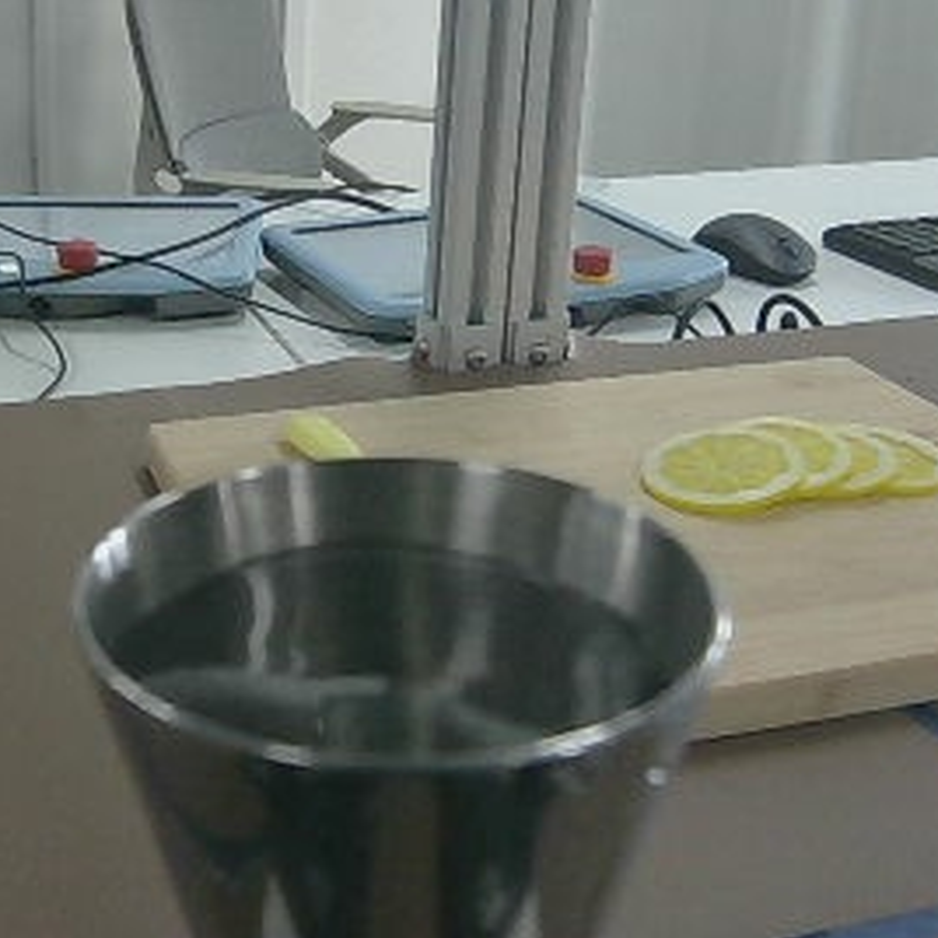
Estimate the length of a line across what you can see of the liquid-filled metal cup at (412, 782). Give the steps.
True size ≈ 5.3 cm
Edge pixels: (134, 782), (666, 782)
Apparent size = 666 − 134 = 532 px
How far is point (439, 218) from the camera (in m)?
0.731
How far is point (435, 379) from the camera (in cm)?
72.9
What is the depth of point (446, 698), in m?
0.193
